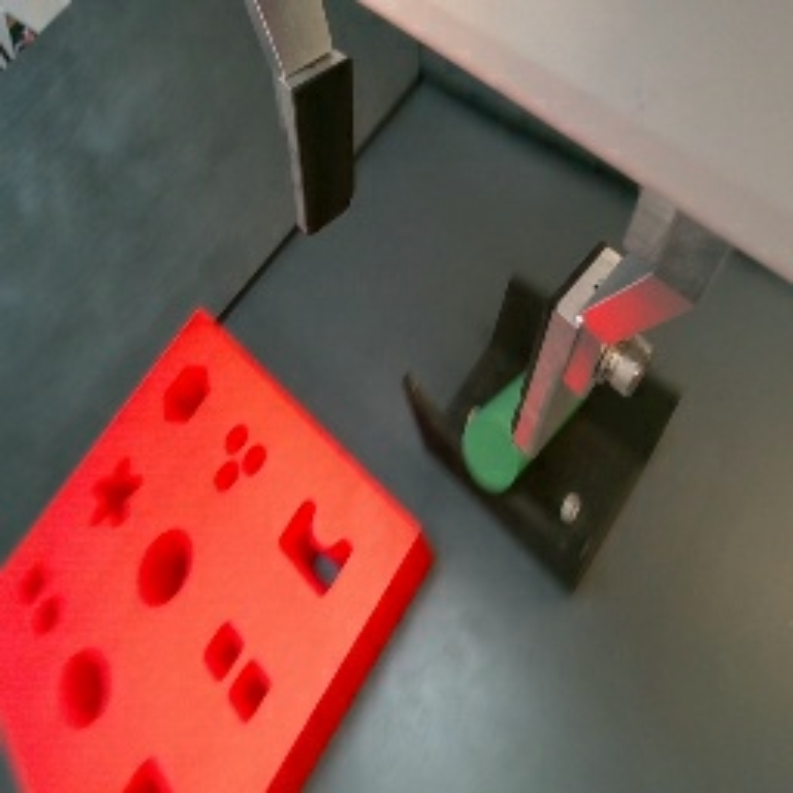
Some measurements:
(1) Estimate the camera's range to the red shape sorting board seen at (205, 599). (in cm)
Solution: 29.2 cm
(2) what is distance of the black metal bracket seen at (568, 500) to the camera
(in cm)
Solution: 29.7 cm
